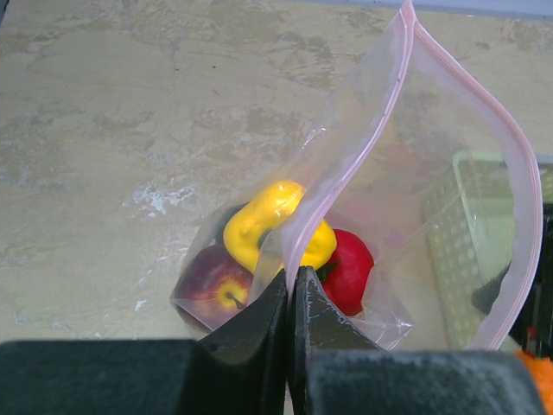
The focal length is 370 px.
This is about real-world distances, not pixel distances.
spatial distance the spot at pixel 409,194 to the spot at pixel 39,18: 55cm
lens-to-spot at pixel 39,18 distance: 54cm
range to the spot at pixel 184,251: 41cm
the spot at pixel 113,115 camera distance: 48cm
